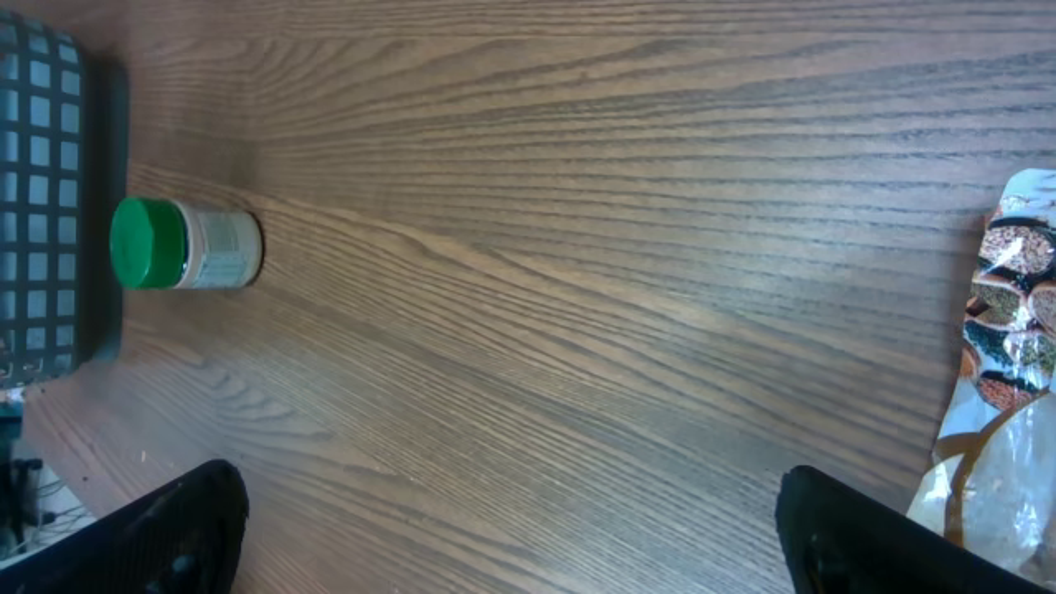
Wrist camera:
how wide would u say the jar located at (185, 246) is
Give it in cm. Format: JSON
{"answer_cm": 6.2}

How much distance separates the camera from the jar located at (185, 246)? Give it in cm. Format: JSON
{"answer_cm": 37.7}

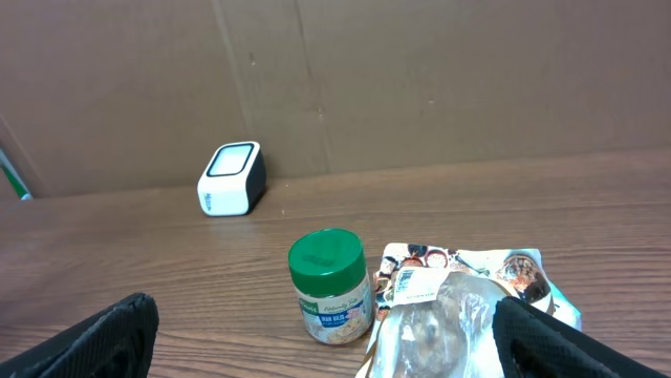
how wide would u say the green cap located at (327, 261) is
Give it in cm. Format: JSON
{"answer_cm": 6.1}

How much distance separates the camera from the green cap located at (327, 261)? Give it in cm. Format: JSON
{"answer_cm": 27.8}

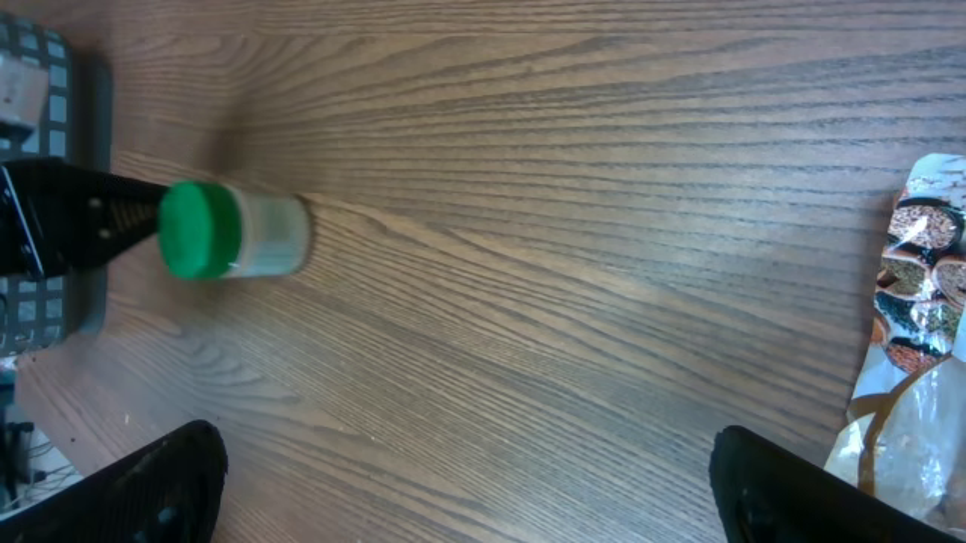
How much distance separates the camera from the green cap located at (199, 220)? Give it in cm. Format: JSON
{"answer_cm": 31.7}

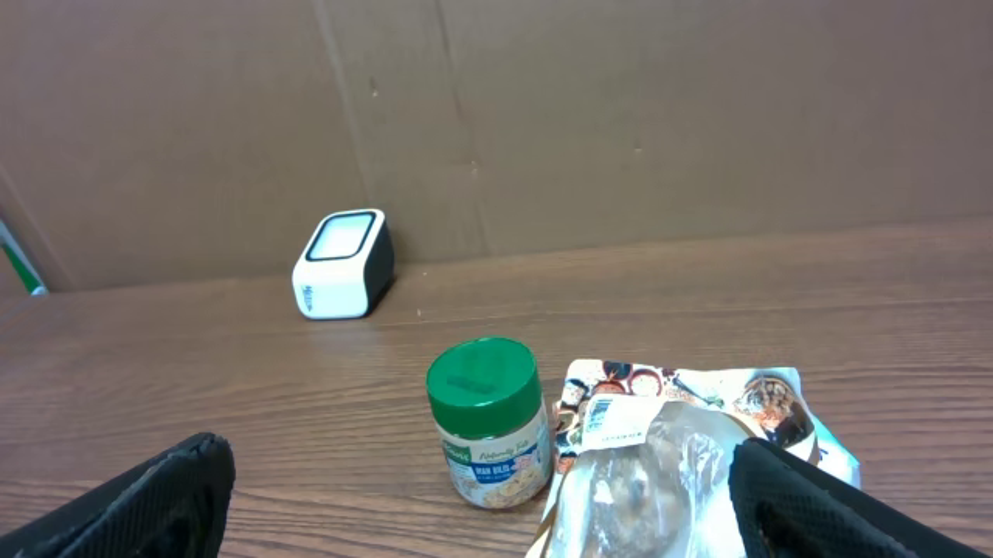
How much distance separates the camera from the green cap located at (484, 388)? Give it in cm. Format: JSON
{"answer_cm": 27.7}

